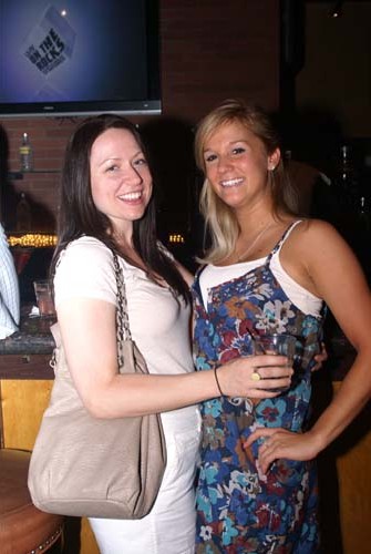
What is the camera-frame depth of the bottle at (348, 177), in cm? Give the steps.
Edge pixels: (345, 142), (352, 205)
True size parallel to the image plane: about 30.4 cm
Size in pixels = sqrt((352 - 345)^2 + (205 - 142)^2) = 63 px
Focal length: about 650 px
Distance = focal length * true size / size in pixels = 650 * 30.4 / 63 = 313.7 cm
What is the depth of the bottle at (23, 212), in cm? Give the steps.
Edge pixels: (23, 192), (23, 233)
True size parallel to the image plane: about 30.4 cm
Size in pixels = 233 - 192 = 41 px
Distance = focal length * true size / size in pixels = 650 * 30.4 / 41 = 482.0 cm
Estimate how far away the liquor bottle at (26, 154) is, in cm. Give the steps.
Edge pixels: (24, 132), (26, 172)
True size parallel to the image plane: about 29.5 cm
Size in pixels = sqrt((26 - 24)^2 + (172 - 132)^2) = 40 px
Distance = focal length * true size / size in pixels = 650 * 29.5 / 40 = 479.4 cm
